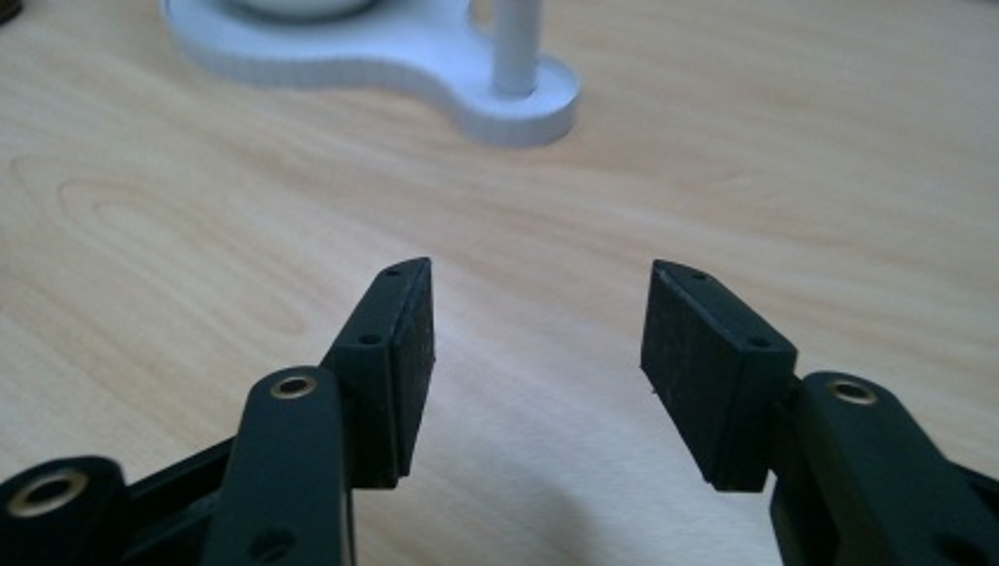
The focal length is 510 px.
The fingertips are 0.042 meters off the table.
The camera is 0.131 meters above the table.
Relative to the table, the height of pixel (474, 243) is 0.000 meters.
